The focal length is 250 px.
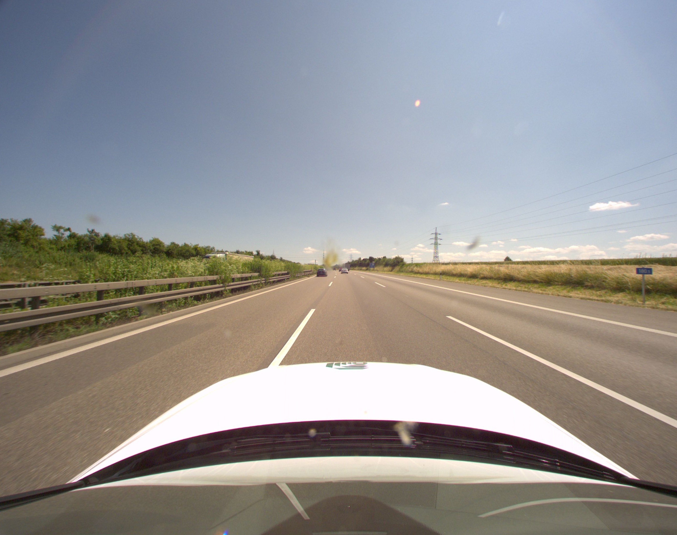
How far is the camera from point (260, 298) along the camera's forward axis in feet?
41.5

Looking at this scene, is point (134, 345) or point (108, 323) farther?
point (108, 323)

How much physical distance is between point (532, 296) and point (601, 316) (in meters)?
5.34

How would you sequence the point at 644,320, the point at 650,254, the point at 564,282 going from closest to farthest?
the point at 644,320 → the point at 564,282 → the point at 650,254

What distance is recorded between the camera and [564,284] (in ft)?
53.0

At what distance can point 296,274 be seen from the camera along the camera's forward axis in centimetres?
3059

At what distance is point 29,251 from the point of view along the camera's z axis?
26.0m

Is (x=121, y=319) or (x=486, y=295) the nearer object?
(x=121, y=319)

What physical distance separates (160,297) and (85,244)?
35626 millimetres

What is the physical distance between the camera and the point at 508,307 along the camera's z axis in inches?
359

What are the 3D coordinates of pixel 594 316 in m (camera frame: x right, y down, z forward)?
(7.46, 1.47, 7.51)

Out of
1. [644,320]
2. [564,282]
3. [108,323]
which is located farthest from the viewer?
[564,282]

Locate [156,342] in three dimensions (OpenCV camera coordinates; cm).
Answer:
(-390, 158, 530)

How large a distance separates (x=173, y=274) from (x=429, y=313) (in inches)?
436

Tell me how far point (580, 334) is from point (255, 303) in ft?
34.4

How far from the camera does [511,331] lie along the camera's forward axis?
5.79 m

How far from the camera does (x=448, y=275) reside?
1315 inches

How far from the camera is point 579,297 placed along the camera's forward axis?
11.9m

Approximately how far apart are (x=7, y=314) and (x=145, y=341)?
2.13 m

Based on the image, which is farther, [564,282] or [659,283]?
[564,282]

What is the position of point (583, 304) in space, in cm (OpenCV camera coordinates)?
(934, 147, 982)

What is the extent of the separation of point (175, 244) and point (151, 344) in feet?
173

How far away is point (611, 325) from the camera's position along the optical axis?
6.29 meters
